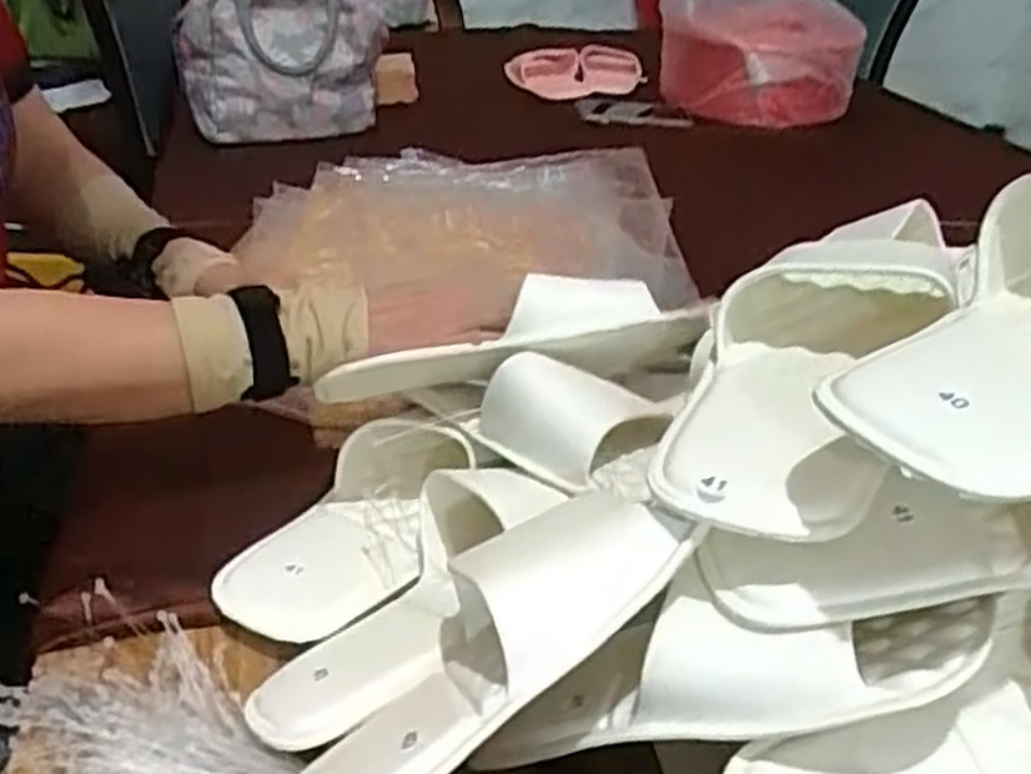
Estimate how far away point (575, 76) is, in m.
1.558
